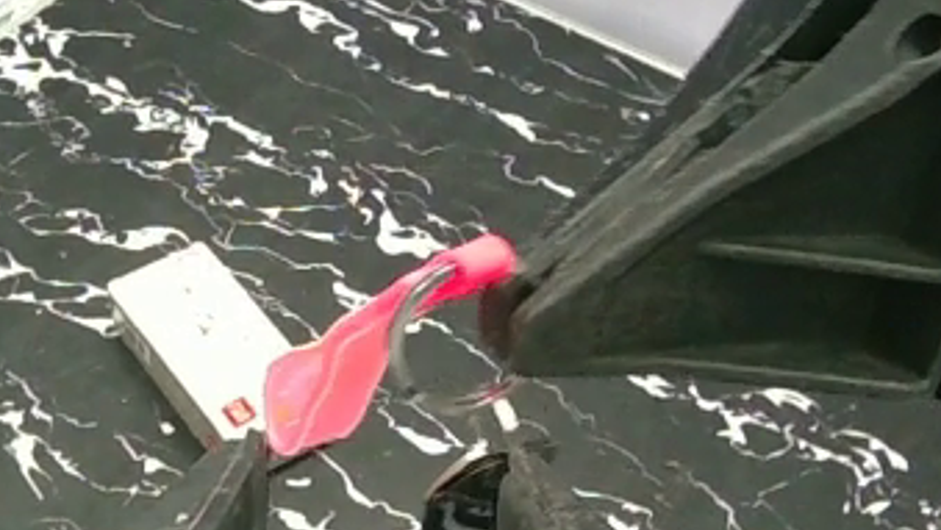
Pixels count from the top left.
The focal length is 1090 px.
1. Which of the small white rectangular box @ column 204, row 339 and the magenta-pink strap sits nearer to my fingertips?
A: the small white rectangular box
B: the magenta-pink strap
B
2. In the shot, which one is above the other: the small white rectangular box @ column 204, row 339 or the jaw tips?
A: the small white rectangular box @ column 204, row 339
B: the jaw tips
A
